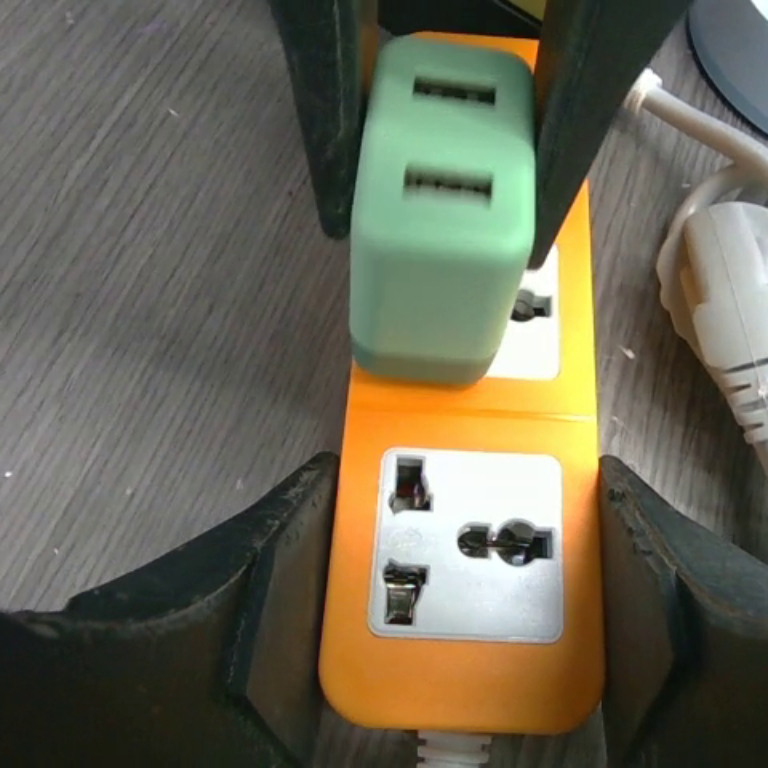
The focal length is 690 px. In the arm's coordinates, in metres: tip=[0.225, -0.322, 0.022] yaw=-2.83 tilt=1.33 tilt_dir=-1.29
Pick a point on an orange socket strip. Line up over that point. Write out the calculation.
Orange socket strip: at (410, 684)
Going straight down, the gripper lands at: (461, 471)
Offset right in the picture ≈ -0.010 m
Offset up in the picture ≈ -0.044 m
Picture right, in the arm's axes = (cos(yaw), sin(yaw)) = (cos(-2.83), sin(-2.83)) = (-0.952, -0.307)
Picture up, in the arm's axes = (-sin(yaw), cos(yaw)) = (0.307, -0.952)
Move = offset right × picture right + offset up × picture up = -0.010 × (-0.952, -0.307) + (-0.044) × (0.307, -0.952) = (-0.004, 0.045) m
Target = tip + move = (0.225, -0.322) + (-0.004, 0.045) = (0.221, -0.277) m
Distance to move = √((-0.004)² + 0.045²) = 0.045 m
Lined up already (within 0.02 m)? 0.045 ≥ 0.02, so no
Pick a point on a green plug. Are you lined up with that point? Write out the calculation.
Green plug: at (442, 208)
Going straight down, the gripper lands at: (461, 471)
Offset right in the picture ≈ -0.008 m
Offset up in the picture ≈ 0.014 m
Picture right, in the arm's axes = (cos(yaw), sin(yaw)) = (cos(-2.83), sin(-2.83)) = (-0.952, -0.307)
Picture up, in the arm's axes = (-sin(yaw), cos(yaw)) = (0.307, -0.952)
Move = offset right × picture right + offset up × picture up = -0.008 × (-0.952, -0.307) + 0.014 × (0.307, -0.952) = (0.012, -0.011) m
Target = tip + move = (0.225, -0.322) + (0.012, -0.011) = (0.237, -0.333) m
Distance to move = √(0.012² + (-0.011)²) = 0.016 m
Lined up (within 0.02 m)? 0.016 < 0.02, so yes
